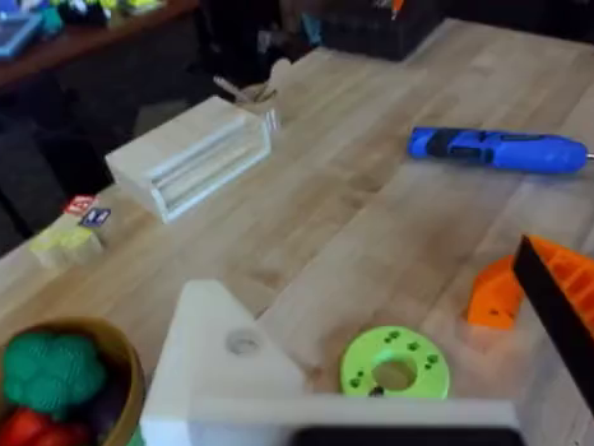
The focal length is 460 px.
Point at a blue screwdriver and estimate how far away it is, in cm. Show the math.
Location: (496, 151)
Opposite edges: (502, 169), (505, 131)
Size in the image = sqrt((505 - 502)^2 + (169 - 131)^2) = 38 px
True size ≈ 4.7 cm
Depth = focal length * true size / size in the image = 460 * 4.7 / 38 = 56.9 cm
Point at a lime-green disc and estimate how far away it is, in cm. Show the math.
Location: (393, 363)
Opposite edges: (342, 360), (445, 363)
Size in the image = sqrt((445 - 342)^2 + (363 - 360)^2) = 103 px
True size ≈ 8.7 cm
Depth = focal length * true size / size in the image = 460 * 8.7 / 103 = 38.9 cm
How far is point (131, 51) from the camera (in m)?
3.11
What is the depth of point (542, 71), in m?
0.76
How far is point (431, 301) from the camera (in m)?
0.47
